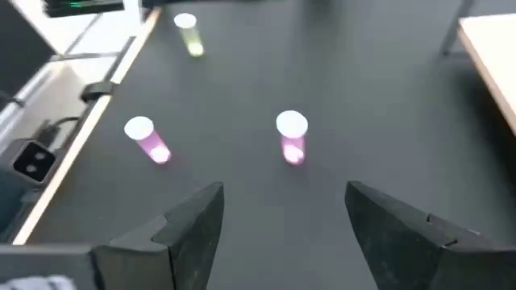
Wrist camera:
To line the gripper up with the white cap at x=291, y=121, it needs to move 2.0 centimetres right.
